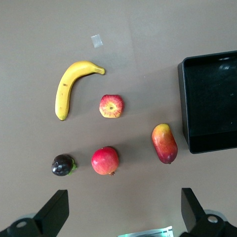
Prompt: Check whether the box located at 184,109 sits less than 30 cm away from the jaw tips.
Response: no

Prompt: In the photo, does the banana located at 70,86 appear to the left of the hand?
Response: yes

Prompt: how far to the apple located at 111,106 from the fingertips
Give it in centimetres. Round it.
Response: 36 cm

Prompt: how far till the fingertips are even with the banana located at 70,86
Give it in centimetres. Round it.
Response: 36 cm

